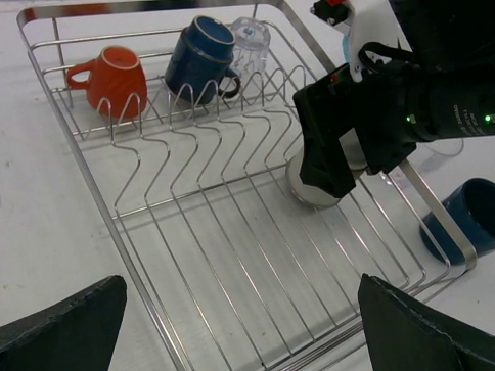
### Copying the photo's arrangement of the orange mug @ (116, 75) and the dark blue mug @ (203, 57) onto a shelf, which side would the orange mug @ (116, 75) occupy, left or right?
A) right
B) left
B) left

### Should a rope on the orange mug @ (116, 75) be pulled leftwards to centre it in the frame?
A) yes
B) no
B) no

